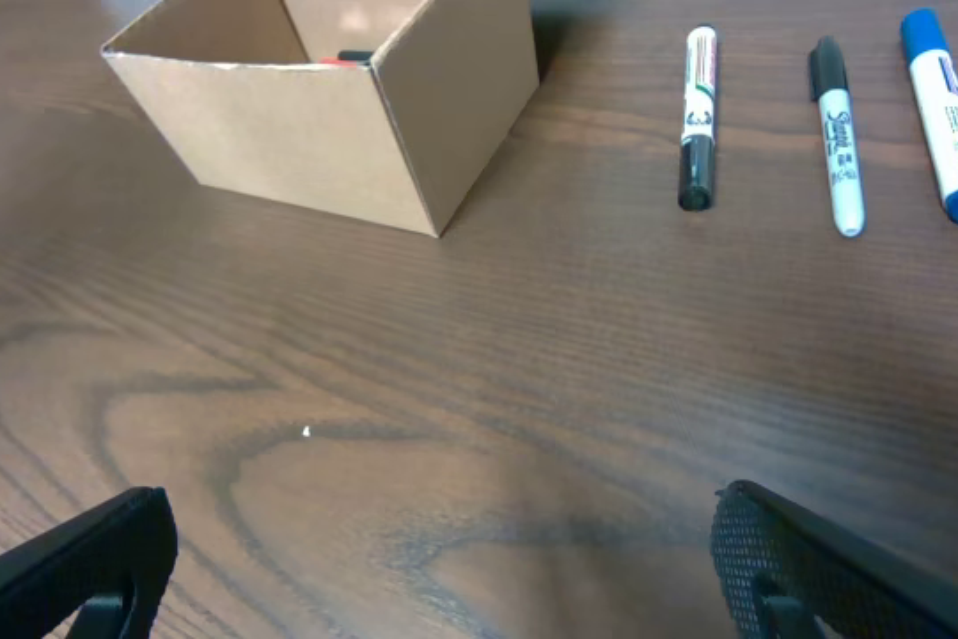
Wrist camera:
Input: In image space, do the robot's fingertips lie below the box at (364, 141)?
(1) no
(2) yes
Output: (2) yes
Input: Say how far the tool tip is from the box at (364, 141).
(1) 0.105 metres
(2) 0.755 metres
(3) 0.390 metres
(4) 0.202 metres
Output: (4) 0.202 metres
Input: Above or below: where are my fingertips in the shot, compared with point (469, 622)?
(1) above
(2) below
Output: (1) above
